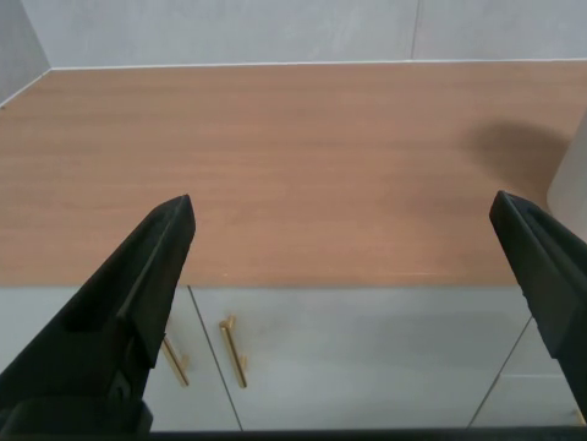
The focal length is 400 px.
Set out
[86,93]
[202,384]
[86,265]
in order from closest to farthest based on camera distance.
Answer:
[86,265]
[202,384]
[86,93]

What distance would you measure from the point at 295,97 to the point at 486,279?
0.482 meters

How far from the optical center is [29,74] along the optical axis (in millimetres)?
838

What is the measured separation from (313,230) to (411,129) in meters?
0.279

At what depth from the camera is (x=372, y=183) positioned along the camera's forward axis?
52.7 centimetres

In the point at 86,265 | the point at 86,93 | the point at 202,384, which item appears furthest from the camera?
the point at 86,93

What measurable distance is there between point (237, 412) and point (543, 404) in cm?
53.8

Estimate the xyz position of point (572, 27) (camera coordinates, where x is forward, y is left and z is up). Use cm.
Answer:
(78.5, -57.0, 39.3)

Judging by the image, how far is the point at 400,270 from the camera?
41.2cm

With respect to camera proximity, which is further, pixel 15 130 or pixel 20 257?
pixel 15 130

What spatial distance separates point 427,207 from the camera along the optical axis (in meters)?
0.483

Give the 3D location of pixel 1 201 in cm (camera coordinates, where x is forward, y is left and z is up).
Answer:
(54.2, 37.9, 2.5)

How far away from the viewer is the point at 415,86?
0.754m

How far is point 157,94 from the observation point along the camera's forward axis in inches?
30.28

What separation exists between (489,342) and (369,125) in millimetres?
365

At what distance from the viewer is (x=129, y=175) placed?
569mm

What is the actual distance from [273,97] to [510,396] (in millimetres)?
660

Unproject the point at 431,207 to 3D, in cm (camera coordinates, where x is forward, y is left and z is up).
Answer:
(48.3, -16.9, 1.6)

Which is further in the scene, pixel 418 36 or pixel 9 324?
pixel 418 36

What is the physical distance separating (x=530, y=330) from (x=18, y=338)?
2.084 ft

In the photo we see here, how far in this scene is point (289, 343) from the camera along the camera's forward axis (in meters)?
0.508

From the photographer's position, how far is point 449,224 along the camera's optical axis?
458 millimetres

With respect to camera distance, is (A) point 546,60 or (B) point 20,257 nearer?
(B) point 20,257
